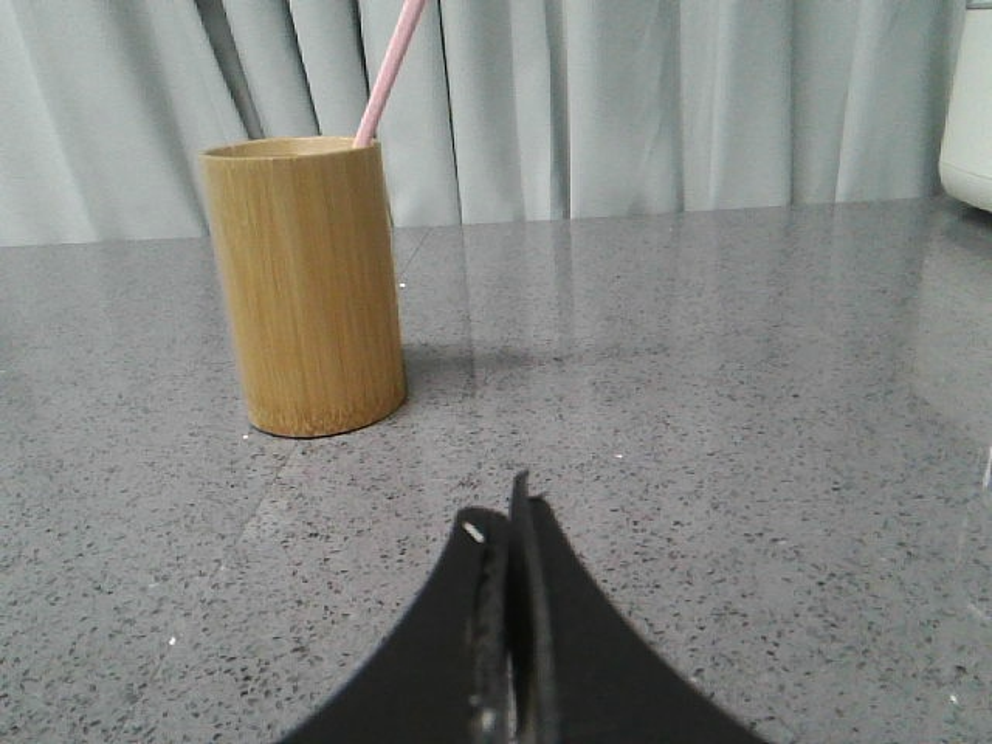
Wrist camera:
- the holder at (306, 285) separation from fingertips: 9.6in
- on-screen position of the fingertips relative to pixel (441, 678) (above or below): above
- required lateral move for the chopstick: left
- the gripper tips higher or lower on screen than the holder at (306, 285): lower
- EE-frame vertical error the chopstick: up 2.7in
